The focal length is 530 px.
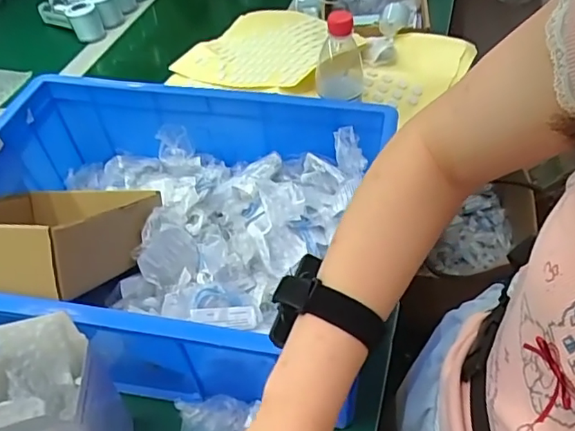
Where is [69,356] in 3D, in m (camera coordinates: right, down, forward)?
(-0.177, 0.116, 0.439)

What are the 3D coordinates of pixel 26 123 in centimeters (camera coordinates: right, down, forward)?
(-32.2, -11.3, 68.6)

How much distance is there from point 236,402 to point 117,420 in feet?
0.400

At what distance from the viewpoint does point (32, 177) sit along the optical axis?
69.6 cm

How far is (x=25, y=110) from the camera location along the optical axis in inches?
26.88

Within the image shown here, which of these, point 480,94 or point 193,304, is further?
point 193,304

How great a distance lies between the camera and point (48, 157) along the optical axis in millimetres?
730

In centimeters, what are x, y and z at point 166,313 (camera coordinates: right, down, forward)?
(-12.8, 10.6, 57.3)

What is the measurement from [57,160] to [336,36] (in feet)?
1.337

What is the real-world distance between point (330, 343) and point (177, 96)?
0.453 meters

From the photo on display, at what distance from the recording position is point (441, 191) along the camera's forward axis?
1.118 feet

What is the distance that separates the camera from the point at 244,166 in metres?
0.725

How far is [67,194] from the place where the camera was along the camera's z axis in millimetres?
674

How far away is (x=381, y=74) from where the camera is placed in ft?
2.771

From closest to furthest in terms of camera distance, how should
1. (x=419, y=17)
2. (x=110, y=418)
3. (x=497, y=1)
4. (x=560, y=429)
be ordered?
(x=560, y=429), (x=110, y=418), (x=419, y=17), (x=497, y=1)

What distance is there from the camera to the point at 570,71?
236 millimetres

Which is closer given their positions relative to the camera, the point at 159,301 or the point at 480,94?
the point at 480,94

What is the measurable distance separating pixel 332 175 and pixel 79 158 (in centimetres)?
37.0

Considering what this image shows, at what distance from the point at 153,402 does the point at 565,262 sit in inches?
18.39

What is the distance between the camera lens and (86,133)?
750 millimetres

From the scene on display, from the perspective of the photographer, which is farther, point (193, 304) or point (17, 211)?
point (17, 211)

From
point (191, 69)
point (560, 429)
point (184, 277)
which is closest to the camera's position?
point (560, 429)

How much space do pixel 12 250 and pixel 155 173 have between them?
0.257 m
